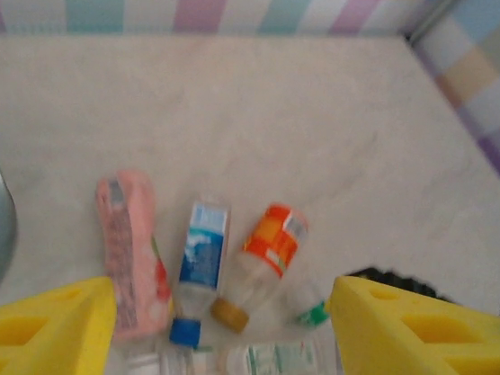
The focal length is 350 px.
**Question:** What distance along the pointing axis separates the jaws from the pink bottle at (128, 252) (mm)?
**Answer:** 206 millimetres

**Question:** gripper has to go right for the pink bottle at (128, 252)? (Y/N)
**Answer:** N

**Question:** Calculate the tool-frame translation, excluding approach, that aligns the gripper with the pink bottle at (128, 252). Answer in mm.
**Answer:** left by 92 millimetres, down by 160 millimetres

